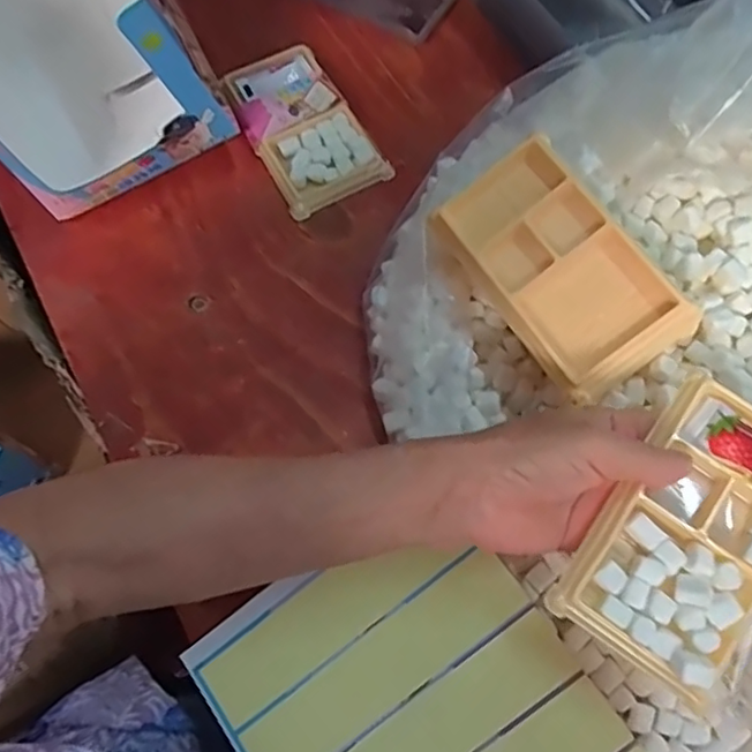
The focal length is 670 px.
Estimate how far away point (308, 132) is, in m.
0.483
